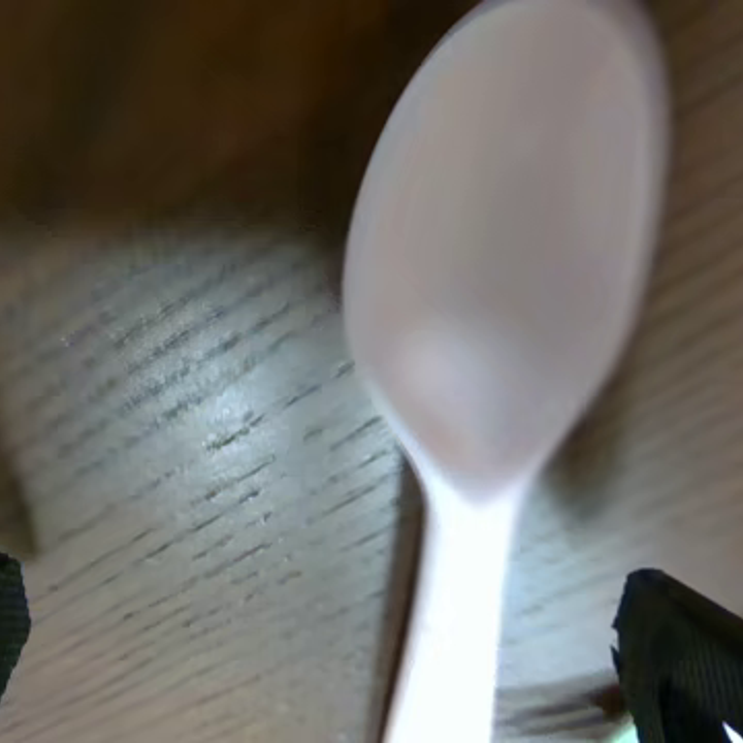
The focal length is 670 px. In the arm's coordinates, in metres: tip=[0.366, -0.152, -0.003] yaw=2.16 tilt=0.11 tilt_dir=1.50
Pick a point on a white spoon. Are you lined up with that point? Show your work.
White spoon: at (508, 213)
Where the gripper would land: (309, 564)
Offset right in the picture ≈ 0.022 m
Offset up in the picture ≈ 0.055 m
Picture right, in the arm's axes = (cos(yaw), sin(yaw)) = (cos(2.16), sin(2.16)) = (-0.556, 0.831)
Picture up, in the arm's axes = (-sin(yaw), cos(yaw)) = (-0.831, -0.556)
Move = offset right · picture right + offset up · picture up = 0.022 · (-0.556, 0.831) + 0.055 · (-0.831, -0.556) = (-0.058, -0.012) m
New position = tip + move = (0.366, -0.152) + (-0.058, -0.012) = (0.308, -0.164) m
Distance to move = √((-0.058)² + (-0.012)²) = 0.059 m
Lined up (within 0.02 m)? 0.059 ≥ 0.02, so no
